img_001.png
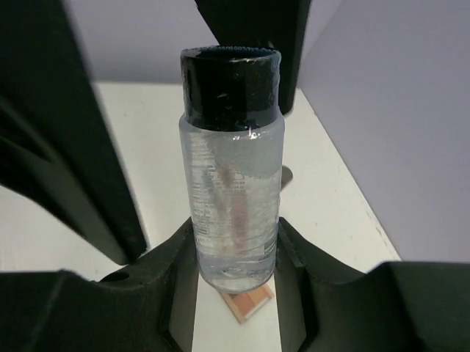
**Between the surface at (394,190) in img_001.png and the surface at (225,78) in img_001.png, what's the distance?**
0.599 metres

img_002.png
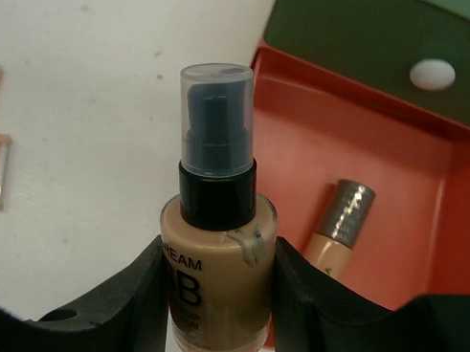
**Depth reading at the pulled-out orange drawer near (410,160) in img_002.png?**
0.312 metres

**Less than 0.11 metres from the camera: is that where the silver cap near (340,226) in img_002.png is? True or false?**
false

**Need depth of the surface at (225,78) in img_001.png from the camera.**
0.081 metres

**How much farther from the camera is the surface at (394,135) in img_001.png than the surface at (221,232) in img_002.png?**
0.461 metres

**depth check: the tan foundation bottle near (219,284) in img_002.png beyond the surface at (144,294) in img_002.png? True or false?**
true

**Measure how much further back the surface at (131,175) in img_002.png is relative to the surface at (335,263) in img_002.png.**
0.082 metres

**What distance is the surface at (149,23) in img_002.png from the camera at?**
0.394 metres

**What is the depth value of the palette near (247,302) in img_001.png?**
0.425 metres

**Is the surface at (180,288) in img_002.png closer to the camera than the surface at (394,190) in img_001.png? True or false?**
true

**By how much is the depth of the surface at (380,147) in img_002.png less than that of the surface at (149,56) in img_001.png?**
0.272 metres

